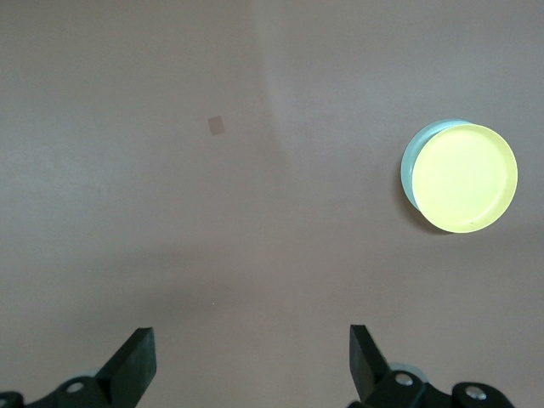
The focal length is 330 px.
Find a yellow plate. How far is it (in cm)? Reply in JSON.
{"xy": [465, 167], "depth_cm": 57.2}
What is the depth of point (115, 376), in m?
0.114
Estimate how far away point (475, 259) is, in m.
0.609
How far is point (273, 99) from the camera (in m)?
0.568
